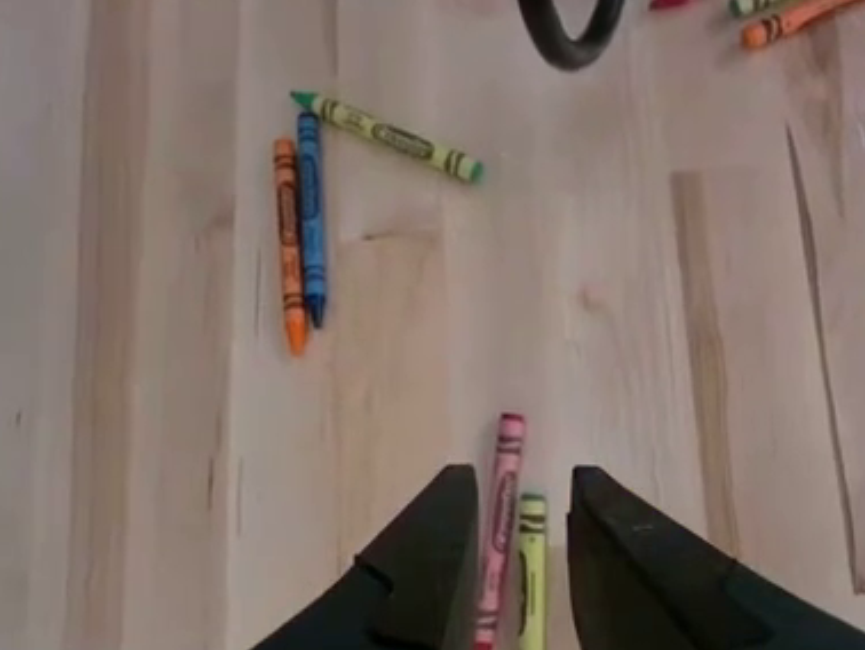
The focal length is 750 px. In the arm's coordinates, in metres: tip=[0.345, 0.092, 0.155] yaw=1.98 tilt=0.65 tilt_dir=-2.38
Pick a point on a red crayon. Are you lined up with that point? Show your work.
Red crayon: pixel (511, 422)
Spot straight below the gripper: (612, 545)
Offset right in the picture ≈ -0.033 m
Offset up in the picture ≈ 0.043 m
Picture right, in the arm's axes = (cos(yaw), sin(yaw)) = (cos(1.98), sin(1.98)) = (-0.398, 0.917)
Picture up, in the arm's axes = (-sin(yaw), cos(yaw)) = (-0.917, -0.398)
Move = offset right × picture right + offset up × picture up = -0.033 × (-0.398, 0.917) + 0.043 × (-0.917, -0.398) = (-0.026, -0.047) m
Goal = tip + move = (0.345, 0.092) + (-0.026, -0.047) = (0.319, 0.045) m
Distance to move = √((-0.026)² + (-0.047)²) = 0.054 m
Lined up (within 0.02 m)? 0.054 ≥ 0.02, so no
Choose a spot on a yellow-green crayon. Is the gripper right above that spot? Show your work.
Yellow-green crayon: pixel (344, 115)
Spot straight below the gripper: (612, 545)
Offset right in the picture ≈ -0.099 m
Offset up in the picture ≈ 0.172 m
Picture right, in the arm's axes = (cos(yaw), sin(yaw)) = (cos(1.98), sin(1.98)) = (-0.398, 0.917)
Picture up, in the arm's axes = (-sin(yaw), cos(yaw)) = (-0.917, -0.398)
Move = offset right × picture right + offset up × picture up = -0.099 × (-0.398, 0.917) + 0.172 × (-0.917, -0.398) = (-0.118, -0.159) m
Goal = tip + move = (0.345, 0.092) + (-0.118, -0.159) = (0.227, -0.067) m
Distance to move = √((-0.118)² + (-0.159)²) = 0.198 m
Lined up (within 0.02 m)? 0.198 ≥ 0.02, so no
